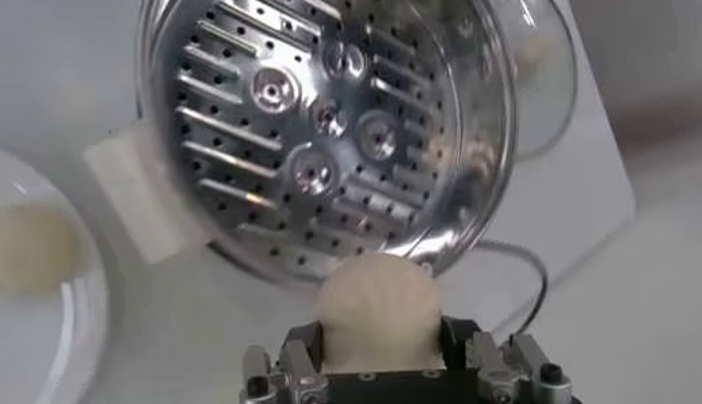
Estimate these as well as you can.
Input: checking depth order, pixel (236, 221) or pixel (561, 98) nearer the camera?
Output: From the camera's viewpoint, the closer of pixel (236, 221) and pixel (561, 98) is pixel (236, 221).
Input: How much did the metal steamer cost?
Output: The photo doesn't show what the steamer cost, so I can't tell.
Input: Along the viewing direction, how far away is pixel (2, 167), in cm?
Output: Pixel (2, 167) lies at roughly 39cm from the camera.
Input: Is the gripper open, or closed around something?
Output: The gripper is closed around a pale, rounded object.
Input: Taking 20cm as the threshold, is the empty perforated steamer basket @ (324, 114) beyond it from the camera?
Output: Yes
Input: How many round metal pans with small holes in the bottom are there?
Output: There is one.
